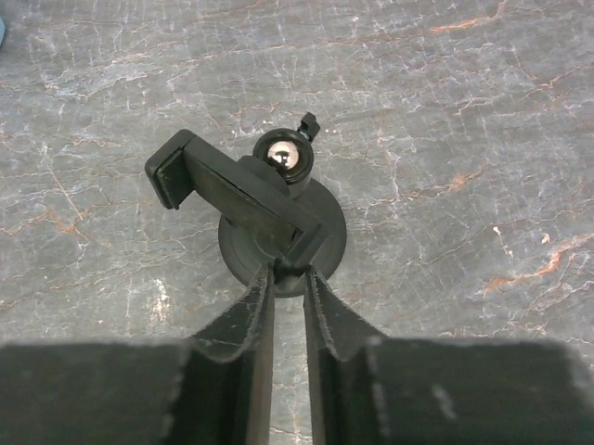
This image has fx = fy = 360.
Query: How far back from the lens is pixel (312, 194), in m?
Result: roughly 0.323 metres
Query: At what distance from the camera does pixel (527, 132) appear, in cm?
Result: roughly 36.0 centimetres
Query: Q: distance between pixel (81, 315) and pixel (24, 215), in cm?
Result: roughly 10.6 centimetres
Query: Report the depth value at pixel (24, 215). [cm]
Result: roughly 32.1 centimetres
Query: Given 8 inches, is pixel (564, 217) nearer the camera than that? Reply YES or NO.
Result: NO
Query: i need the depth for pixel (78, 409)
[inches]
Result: roughly 1.2 inches
